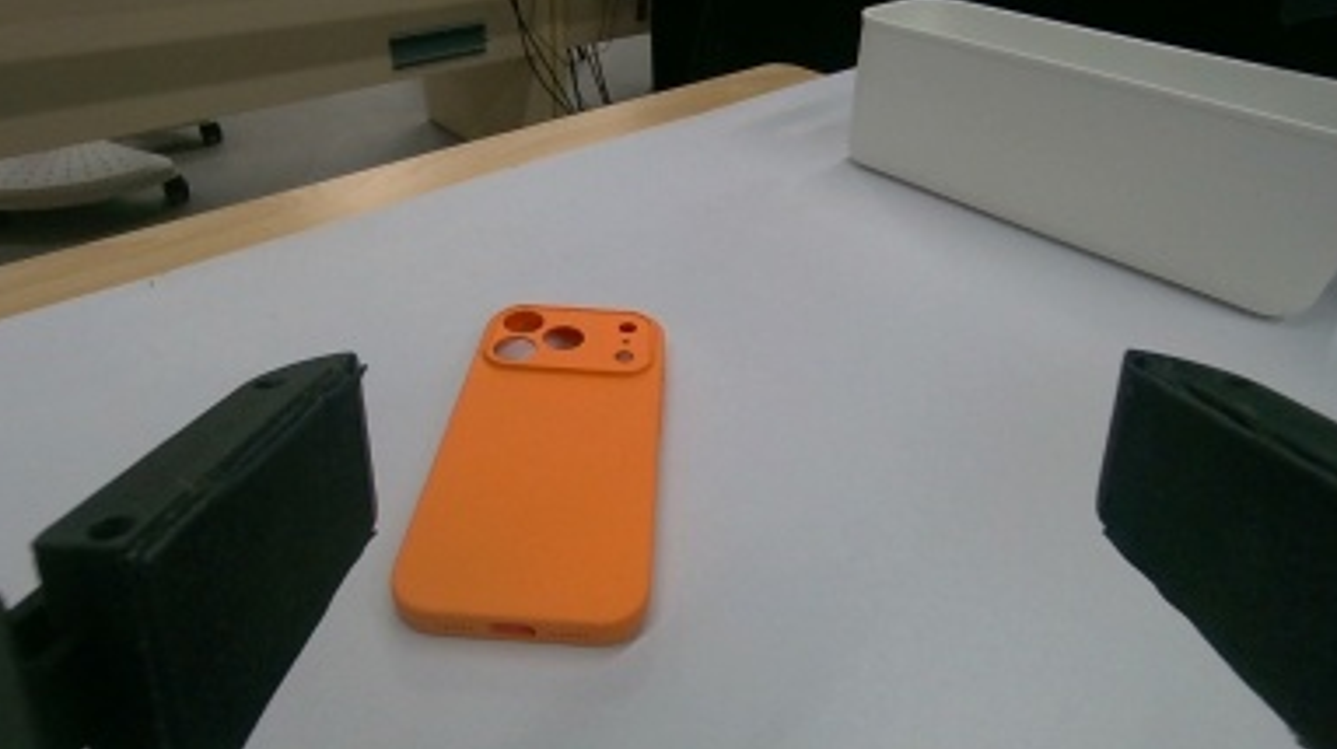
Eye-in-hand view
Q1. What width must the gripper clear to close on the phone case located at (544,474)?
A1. 7.5 centimeters.

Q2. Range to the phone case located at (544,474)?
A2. 25.2 centimeters.

